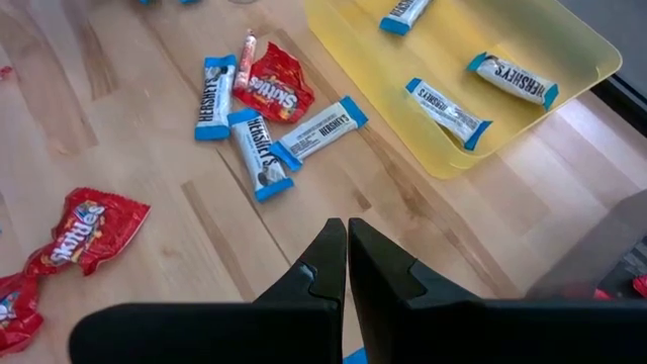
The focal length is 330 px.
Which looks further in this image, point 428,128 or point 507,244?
point 507,244

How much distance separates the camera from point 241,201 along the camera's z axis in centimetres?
28.7

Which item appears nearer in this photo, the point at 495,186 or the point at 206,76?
the point at 495,186

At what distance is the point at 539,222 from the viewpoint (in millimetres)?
287

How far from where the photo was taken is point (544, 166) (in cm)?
30.9

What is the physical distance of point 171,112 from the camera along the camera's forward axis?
320 millimetres

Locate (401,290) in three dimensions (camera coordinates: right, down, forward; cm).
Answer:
(1.5, 2.1, 6.2)

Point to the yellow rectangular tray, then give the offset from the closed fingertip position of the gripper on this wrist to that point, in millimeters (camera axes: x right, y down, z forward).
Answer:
[566,40], offset (225, -151, 202)

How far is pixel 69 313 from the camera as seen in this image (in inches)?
9.81

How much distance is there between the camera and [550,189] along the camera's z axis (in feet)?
0.98

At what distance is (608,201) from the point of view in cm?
29.7

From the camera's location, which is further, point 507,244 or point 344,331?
point 507,244

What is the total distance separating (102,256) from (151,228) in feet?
0.13

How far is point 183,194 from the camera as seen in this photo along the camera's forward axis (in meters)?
0.29

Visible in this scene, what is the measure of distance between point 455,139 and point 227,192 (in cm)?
21.7

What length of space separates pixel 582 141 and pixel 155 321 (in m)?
0.40

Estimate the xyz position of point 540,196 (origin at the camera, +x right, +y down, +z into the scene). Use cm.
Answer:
(20.0, 1.5, 29.7)
